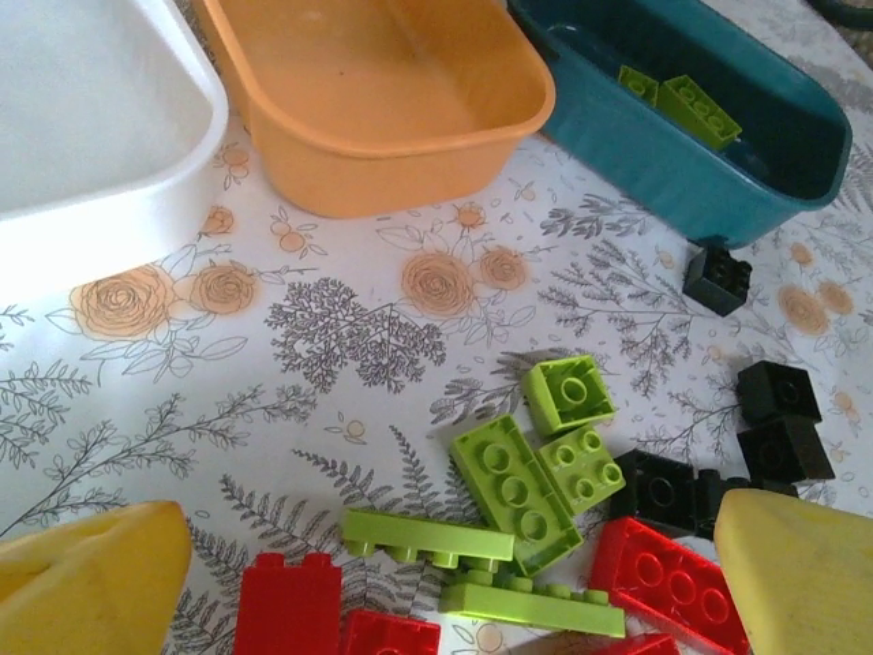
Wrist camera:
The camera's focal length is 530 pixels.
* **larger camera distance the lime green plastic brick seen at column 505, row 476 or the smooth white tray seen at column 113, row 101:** The smooth white tray
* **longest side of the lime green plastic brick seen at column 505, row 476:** 6 cm
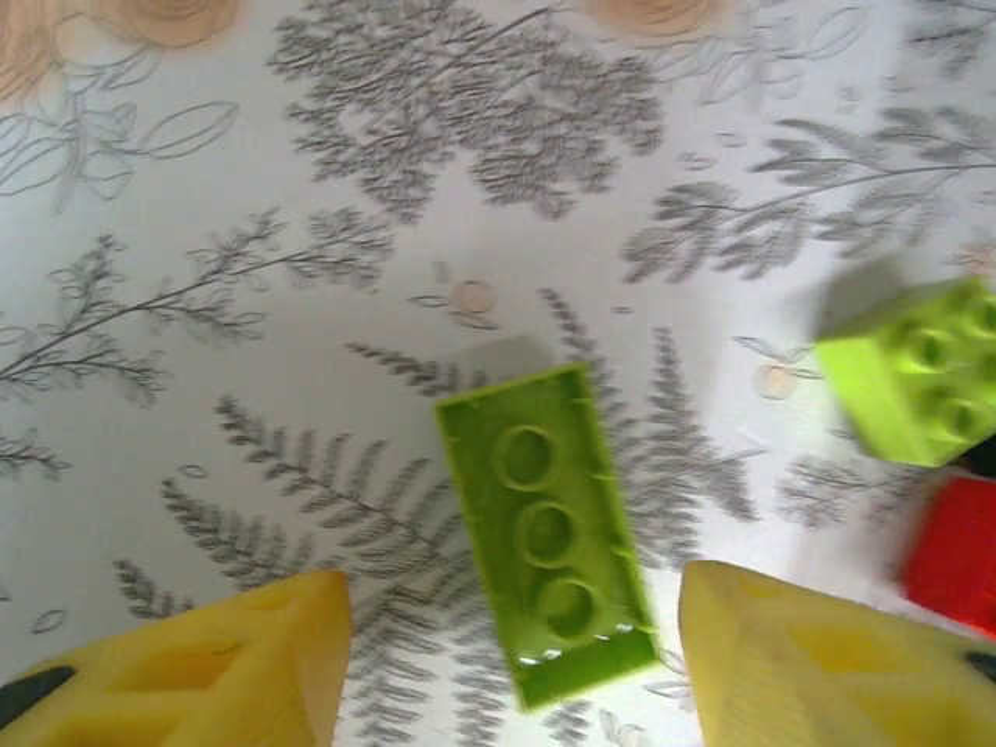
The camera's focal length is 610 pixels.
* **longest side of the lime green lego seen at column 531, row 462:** 6 cm
